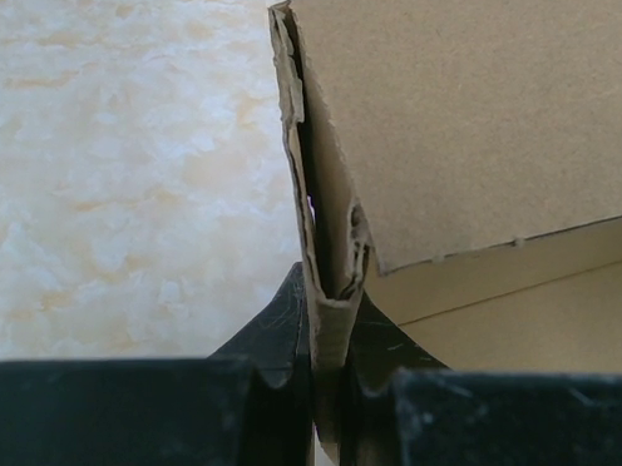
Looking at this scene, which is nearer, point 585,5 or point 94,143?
point 585,5

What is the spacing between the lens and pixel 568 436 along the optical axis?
0.031m

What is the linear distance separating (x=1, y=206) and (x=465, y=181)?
36.5 centimetres

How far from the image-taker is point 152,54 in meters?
0.439

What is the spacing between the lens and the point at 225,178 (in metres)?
0.385

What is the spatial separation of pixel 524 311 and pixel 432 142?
19.2 centimetres

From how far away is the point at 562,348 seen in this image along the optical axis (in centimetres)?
23.3

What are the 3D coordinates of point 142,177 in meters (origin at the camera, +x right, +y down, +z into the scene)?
(-0.129, -0.043, 0.375)

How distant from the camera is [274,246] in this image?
36.2 centimetres

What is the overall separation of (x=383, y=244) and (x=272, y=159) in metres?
0.340

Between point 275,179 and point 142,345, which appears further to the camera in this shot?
point 275,179

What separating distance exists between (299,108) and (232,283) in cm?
26.8

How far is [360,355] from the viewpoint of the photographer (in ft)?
0.265

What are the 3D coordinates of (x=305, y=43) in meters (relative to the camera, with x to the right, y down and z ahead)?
(-0.001, -0.034, 0.087)

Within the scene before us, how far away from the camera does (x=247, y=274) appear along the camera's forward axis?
348 millimetres

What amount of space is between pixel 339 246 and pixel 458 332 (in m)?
0.174

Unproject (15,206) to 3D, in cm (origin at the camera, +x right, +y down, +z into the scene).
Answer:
(-20.9, -1.9, 34.9)

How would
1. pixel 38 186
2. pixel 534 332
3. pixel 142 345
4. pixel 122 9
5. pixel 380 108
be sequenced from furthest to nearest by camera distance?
1. pixel 122 9
2. pixel 38 186
3. pixel 142 345
4. pixel 534 332
5. pixel 380 108

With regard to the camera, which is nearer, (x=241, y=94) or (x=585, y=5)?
(x=585, y=5)

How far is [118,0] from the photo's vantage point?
0.467 m

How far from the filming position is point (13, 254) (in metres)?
0.331

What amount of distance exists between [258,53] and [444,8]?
398 mm

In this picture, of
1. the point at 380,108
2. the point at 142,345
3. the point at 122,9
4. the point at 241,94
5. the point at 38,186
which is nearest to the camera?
the point at 380,108
